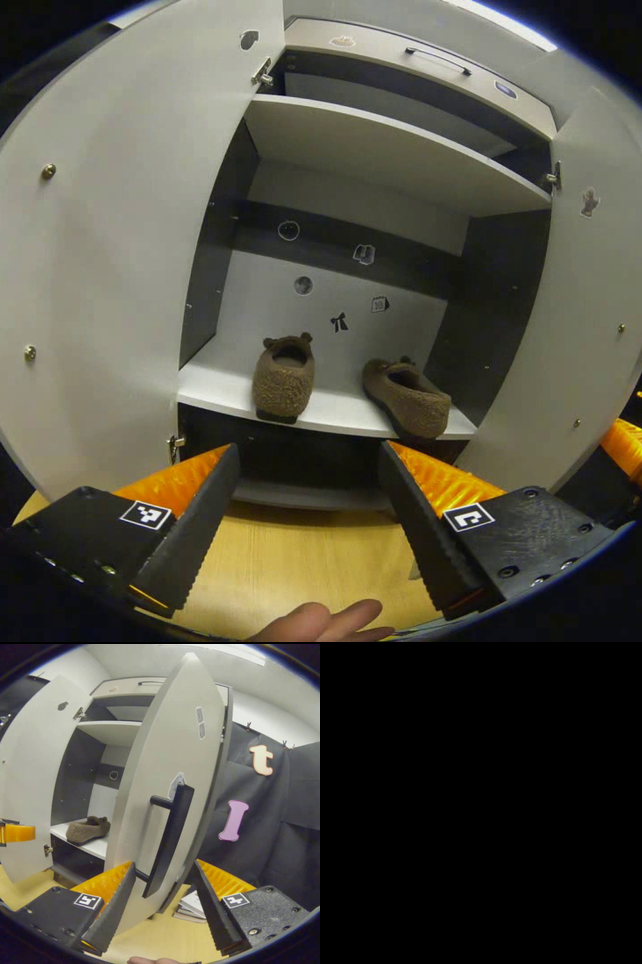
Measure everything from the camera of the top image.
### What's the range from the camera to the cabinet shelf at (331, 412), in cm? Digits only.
40.2

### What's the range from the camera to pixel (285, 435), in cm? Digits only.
58.0

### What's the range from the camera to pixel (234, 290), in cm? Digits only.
58.2

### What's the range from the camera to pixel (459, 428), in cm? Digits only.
40.7

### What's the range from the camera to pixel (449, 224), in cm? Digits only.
60.0

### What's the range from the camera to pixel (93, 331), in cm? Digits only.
13.8

